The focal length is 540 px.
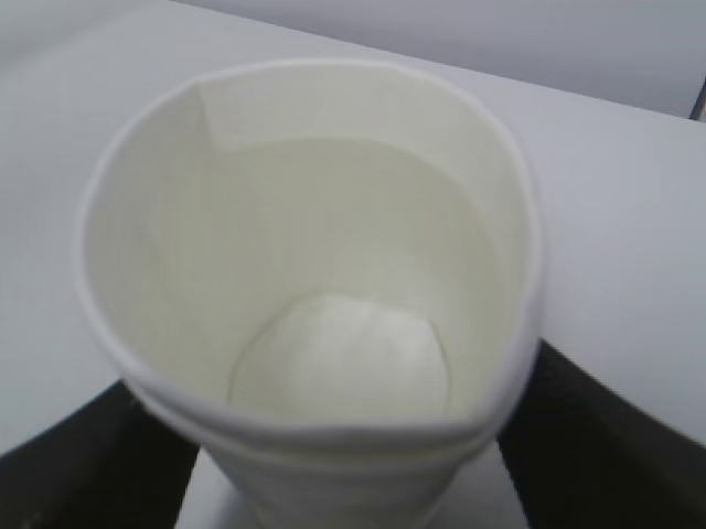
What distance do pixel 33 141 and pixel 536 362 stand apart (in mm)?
249

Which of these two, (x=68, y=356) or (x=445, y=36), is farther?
(x=445, y=36)

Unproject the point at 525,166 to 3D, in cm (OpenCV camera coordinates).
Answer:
(6.8, -3.1, 21.6)

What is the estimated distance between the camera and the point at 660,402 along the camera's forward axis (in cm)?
14.6

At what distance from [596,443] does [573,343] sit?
0.284 ft

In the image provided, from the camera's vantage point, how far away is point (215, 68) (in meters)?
0.294

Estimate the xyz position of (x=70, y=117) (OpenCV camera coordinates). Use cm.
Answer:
(-13.9, -6.2, 26.6)

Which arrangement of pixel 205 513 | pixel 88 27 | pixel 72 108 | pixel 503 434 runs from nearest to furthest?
pixel 503 434, pixel 205 513, pixel 72 108, pixel 88 27

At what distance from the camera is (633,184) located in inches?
8.22

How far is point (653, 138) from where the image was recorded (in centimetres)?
22.8

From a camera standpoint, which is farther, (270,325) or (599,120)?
(599,120)

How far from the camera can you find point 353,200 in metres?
0.136

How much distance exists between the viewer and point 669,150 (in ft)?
0.729

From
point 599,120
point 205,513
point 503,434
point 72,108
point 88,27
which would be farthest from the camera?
point 88,27

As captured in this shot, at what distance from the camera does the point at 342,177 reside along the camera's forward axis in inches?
5.11

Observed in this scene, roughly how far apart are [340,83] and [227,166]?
0.102ft

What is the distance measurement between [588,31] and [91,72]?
0.842ft

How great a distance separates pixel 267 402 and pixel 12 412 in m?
0.073

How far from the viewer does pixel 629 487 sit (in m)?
0.071

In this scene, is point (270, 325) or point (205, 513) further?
point (270, 325)

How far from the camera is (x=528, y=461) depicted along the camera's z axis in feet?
0.329

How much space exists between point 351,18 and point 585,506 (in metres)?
0.290

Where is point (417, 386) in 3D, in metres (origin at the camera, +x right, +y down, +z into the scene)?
(0.017, 0.040, 0.152)
